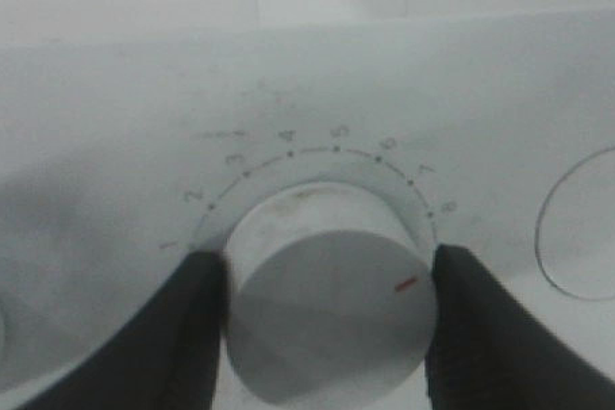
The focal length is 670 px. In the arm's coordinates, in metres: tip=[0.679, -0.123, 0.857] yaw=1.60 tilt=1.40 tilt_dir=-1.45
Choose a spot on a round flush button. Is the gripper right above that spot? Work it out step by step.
Round flush button: at (610, 219)
Spot straight below the gripper: (319, 301)
Error right in the image ≈ -0.011 m, ignoring height (the point only appears right of the landing spot because of the viewpoint)
Error up in the image ≈ 0.003 m
Image right, in the arm's axes = (cos(yaw), sin(yaw)) = (cos(1.60), sin(1.60)) = (-0.029, 1.000)
Image up, in the arm's axes = (-sin(yaw), cos(yaw)) = (-1.000, -0.029)
Move = error right × image right + error up × image up = -0.011 × (-0.029, 1.000) + 0.003 × (-1.000, -0.029) = (-0.003, -0.011) m
New position = tip + move = (0.679, -0.123) + (-0.003, -0.011) = (0.676, -0.134) m
Distance to move = √((-0.003)² + (-0.011)²) = 0.011 m
Lined up (within 0.02 m)? 0.011 < 0.02, so yes
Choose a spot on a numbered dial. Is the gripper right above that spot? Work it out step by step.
Numbered dial: at (321, 348)
Spot straight below the gripper: (319, 301)
Error right in the image ≈ 0.011 m
Error up in the image ≈ 0.000 m
Image right, in the arm's axes = (cos(yaw), sin(yaw)) = (cos(1.60), sin(1.60)) = (-0.029, 1.000)
Image up, in the arm's axes = (-sin(yaw), cos(yaw)) = (-1.000, -0.029)
Move = error right × image right + error up × image up = 0.011 × (-0.029, 1.000) + 0.000 × (-1.000, -0.029) = (0.000, 0.011) m
New position = tip + move = (0.679, -0.123) + (0.000, 0.011) = (0.679, -0.112) m
Distance to move = √(0.000² + 0.011²) = 0.011 m
Lined up (within 0.02 m)? 0.011 < 0.02, so yes
